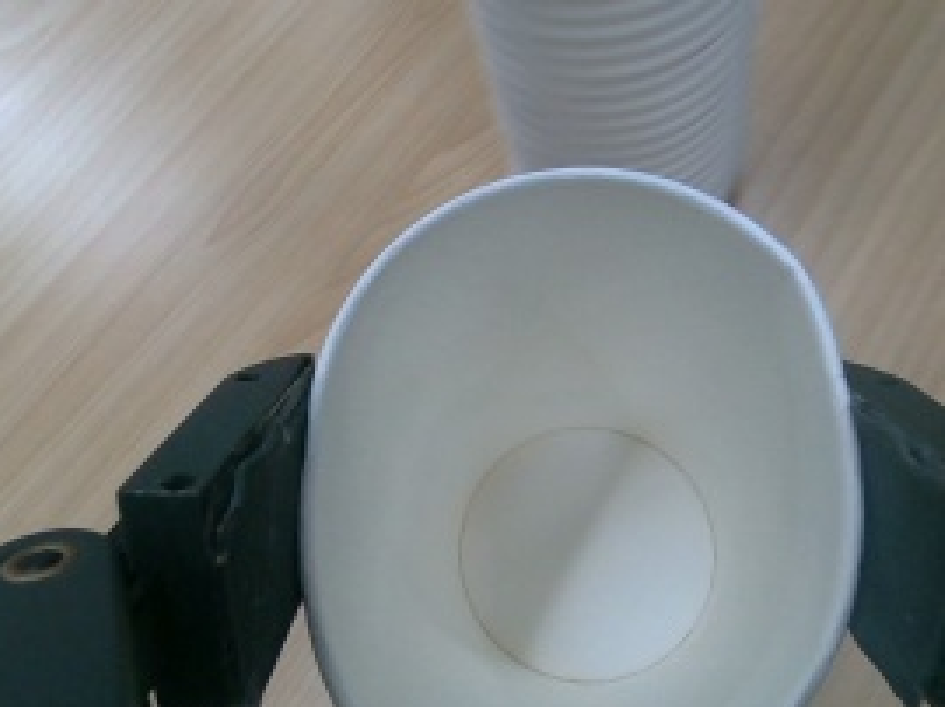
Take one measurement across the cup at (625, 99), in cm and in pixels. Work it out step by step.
Actual size ≈ 6.9 cm
Edge pixels: (495, 99), (747, 99)
Apparent size = 747 − 495 = 252 px
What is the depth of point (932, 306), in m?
0.212
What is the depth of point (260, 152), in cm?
28.6
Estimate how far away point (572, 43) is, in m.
0.171
